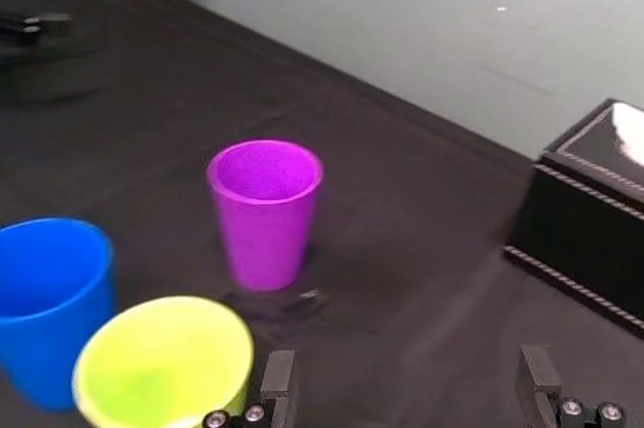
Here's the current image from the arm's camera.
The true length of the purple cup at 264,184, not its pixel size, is 9.6cm.
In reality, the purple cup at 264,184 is 5.6cm wide.
